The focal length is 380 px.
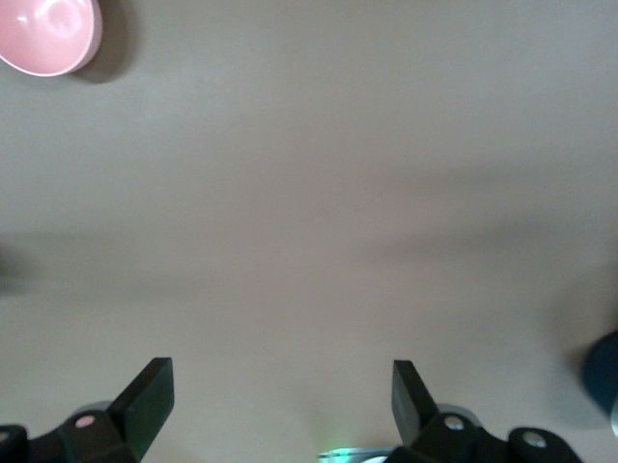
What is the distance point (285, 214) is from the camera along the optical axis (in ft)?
1.739

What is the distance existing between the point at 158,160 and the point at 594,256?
24.89 inches

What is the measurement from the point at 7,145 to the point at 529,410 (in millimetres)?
901

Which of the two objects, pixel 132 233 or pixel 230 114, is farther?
pixel 132 233

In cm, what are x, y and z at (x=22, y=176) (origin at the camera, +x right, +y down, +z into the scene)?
(-41.1, -8.1, 52.6)

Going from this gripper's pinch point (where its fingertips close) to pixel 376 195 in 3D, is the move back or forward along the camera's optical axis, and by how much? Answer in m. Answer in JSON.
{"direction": "forward", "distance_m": 0.353}

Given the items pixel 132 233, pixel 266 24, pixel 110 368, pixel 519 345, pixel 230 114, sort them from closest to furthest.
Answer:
pixel 266 24 → pixel 230 114 → pixel 132 233 → pixel 519 345 → pixel 110 368

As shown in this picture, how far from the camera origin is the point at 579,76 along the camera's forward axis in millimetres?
460

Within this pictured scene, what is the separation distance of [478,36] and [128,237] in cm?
54.3

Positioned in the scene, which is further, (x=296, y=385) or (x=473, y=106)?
(x=296, y=385)

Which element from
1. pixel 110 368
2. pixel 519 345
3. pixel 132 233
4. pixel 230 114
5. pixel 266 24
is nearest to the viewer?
pixel 266 24

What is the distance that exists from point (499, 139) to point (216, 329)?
1.629 ft

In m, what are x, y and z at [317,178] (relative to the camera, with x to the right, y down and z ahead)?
(0.008, -0.074, 0.512)

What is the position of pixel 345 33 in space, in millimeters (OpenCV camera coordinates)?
(41, -245, 455)

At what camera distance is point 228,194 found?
52.4cm

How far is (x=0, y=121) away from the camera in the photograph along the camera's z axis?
50.3cm

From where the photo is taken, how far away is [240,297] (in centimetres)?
57.4

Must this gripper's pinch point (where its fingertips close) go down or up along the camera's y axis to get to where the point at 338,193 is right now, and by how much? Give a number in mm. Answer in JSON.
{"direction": "up", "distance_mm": 115}

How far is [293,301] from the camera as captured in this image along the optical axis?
57.3cm

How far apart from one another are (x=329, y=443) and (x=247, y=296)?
31.8 centimetres

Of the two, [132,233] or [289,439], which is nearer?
[132,233]

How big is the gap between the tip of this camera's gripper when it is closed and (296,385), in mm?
499

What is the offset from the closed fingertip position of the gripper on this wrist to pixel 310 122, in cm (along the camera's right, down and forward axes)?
(0.9, -20.5, 32.5)

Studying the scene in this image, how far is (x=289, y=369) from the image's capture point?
614 millimetres

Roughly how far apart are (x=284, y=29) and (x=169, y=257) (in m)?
0.353

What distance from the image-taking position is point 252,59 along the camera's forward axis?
46.8 centimetres

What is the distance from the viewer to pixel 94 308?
590 mm
